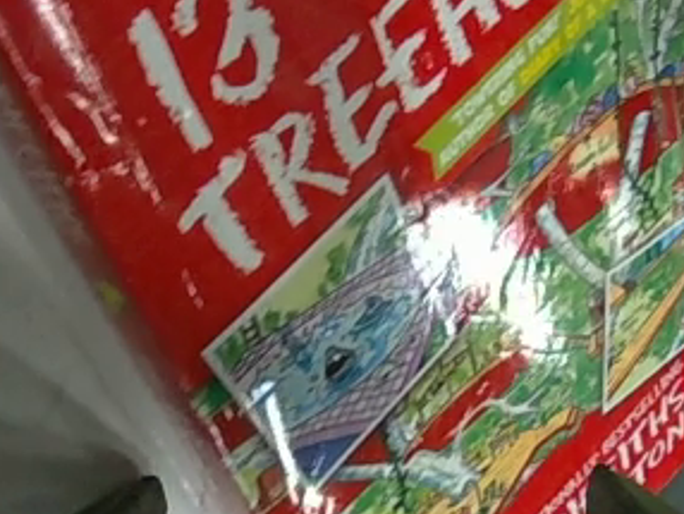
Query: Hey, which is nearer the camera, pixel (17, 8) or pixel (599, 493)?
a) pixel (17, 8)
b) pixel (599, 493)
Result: a)
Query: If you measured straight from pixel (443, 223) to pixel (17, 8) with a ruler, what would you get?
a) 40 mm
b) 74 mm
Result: b)
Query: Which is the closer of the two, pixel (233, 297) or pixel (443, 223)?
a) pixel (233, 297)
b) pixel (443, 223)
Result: a)
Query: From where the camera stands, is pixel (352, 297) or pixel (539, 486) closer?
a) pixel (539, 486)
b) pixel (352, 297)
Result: b)
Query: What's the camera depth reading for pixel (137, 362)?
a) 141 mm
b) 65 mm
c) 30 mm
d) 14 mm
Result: a)
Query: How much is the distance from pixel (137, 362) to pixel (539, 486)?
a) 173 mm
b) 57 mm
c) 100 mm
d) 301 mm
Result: c)
